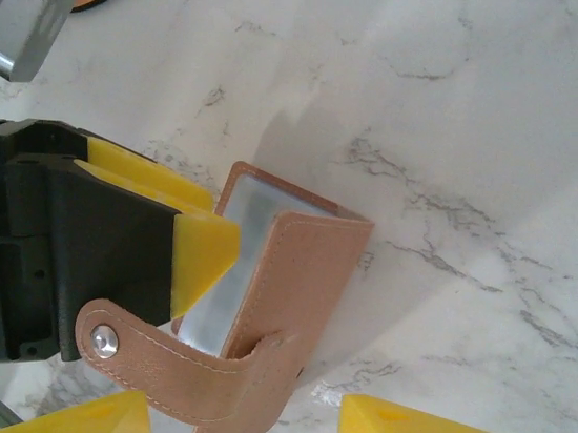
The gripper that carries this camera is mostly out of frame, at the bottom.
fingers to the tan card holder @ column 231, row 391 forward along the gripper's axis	1.7 centimetres
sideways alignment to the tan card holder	left 0.3 centimetres
